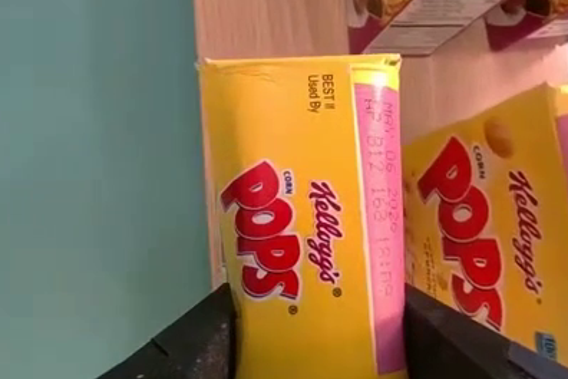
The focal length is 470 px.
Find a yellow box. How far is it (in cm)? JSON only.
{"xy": [303, 117], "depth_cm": 8.5}
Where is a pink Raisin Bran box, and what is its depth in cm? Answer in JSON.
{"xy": [410, 9], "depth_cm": 17.6}
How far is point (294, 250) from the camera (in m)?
0.084
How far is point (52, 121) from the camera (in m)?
0.237
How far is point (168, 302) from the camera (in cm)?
24.6
